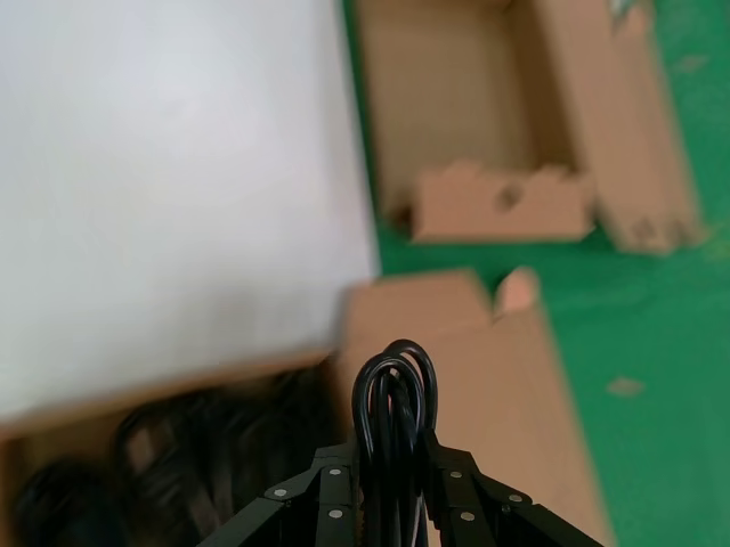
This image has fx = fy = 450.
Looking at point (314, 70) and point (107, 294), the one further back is point (314, 70).
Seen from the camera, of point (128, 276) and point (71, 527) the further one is point (128, 276).
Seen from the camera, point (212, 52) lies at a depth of 343mm.
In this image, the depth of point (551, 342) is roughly 409mm.
